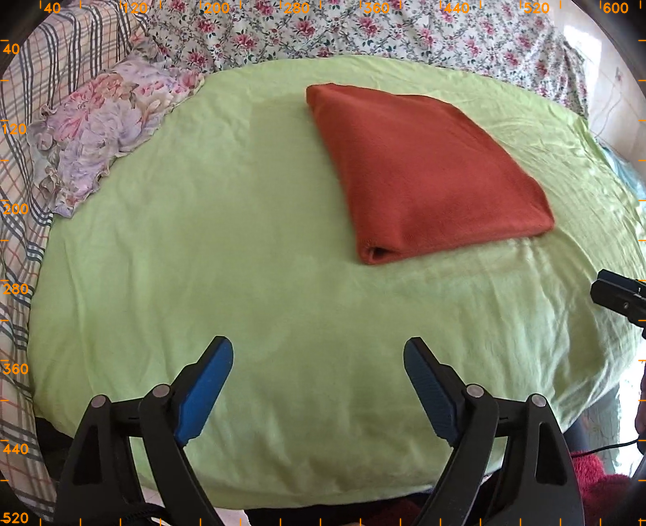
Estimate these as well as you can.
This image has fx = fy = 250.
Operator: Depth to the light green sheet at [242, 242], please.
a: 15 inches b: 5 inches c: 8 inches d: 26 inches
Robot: c
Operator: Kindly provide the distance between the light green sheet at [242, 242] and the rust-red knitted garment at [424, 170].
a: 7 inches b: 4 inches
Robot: a
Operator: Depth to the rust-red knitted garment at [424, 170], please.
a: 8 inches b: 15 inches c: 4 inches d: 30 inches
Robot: a
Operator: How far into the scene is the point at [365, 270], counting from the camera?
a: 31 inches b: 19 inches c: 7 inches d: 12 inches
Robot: c
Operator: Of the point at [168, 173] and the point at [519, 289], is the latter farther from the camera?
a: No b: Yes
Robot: a
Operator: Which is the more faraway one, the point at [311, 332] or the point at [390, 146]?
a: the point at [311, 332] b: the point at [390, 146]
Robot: b
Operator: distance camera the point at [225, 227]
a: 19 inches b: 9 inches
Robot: b
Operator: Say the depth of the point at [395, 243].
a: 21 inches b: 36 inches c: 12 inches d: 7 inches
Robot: d
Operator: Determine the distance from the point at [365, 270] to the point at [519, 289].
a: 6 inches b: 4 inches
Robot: a
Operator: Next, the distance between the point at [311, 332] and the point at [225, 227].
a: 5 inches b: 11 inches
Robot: a
